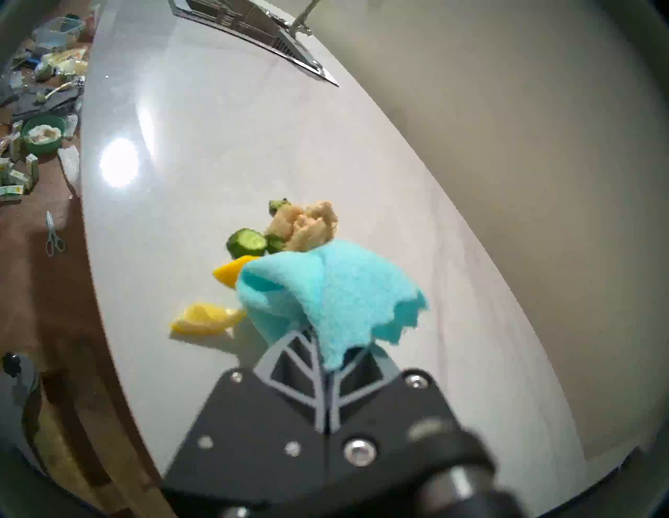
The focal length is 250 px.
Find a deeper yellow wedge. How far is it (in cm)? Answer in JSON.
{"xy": [226, 274], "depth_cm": 15.8}
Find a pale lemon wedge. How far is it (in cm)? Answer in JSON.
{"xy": [203, 319], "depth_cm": 12.9}
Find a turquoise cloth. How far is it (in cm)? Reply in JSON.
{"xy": [340, 288], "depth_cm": 8.8}
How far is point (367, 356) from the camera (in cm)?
8.2
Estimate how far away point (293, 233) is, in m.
0.201
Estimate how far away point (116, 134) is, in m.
0.158
